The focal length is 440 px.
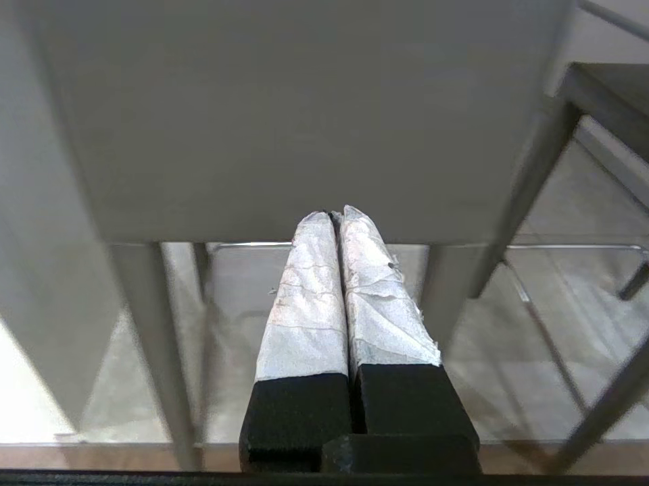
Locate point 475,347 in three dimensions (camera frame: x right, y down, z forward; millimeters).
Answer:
(326, 228, 975)

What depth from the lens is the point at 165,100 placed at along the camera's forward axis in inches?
12.27

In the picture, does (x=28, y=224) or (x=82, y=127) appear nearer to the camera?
(x=82, y=127)

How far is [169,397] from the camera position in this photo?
55.6 centimetres

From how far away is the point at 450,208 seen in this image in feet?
1.291

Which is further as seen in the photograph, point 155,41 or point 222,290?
point 222,290

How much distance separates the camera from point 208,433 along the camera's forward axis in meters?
0.784

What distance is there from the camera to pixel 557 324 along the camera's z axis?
3.424ft

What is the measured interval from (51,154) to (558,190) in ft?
4.645

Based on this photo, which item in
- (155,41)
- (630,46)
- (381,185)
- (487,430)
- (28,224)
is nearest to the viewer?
(155,41)

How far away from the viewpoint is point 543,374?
0.938 meters

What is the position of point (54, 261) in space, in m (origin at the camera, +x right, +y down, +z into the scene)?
(-0.440, 0.030, 0.687)

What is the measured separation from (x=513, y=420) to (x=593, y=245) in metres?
0.656

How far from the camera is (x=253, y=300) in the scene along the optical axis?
102.2cm

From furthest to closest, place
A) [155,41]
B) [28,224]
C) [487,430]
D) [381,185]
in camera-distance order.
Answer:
[487,430] → [28,224] → [381,185] → [155,41]

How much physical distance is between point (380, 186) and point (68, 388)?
67.9cm

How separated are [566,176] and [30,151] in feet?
5.015

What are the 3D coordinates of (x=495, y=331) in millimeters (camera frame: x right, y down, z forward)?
(382, 199, 1014)

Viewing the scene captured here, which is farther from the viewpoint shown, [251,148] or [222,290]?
[222,290]

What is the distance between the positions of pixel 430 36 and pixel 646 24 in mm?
1469

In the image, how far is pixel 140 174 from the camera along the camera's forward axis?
1.146ft

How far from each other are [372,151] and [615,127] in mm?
458

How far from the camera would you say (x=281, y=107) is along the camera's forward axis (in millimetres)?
321
